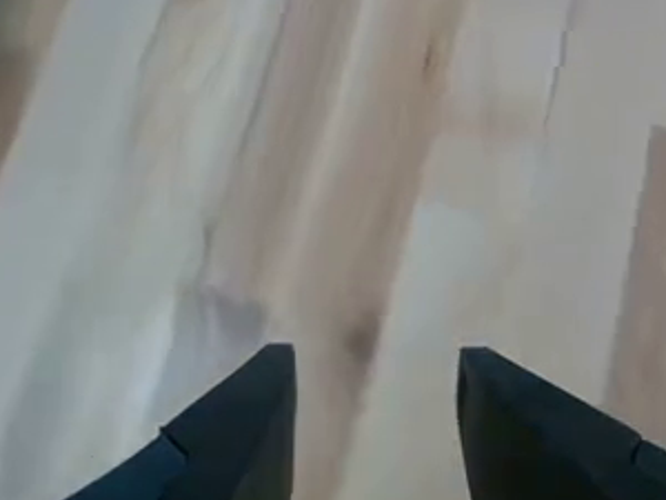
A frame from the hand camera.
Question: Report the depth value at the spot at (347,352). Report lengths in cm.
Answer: ~28.3 centimetres

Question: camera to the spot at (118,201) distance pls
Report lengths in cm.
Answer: ~30.1 centimetres

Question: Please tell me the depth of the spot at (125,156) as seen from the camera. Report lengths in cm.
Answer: ~30.6 centimetres

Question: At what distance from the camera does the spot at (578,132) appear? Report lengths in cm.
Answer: ~30.4 centimetres

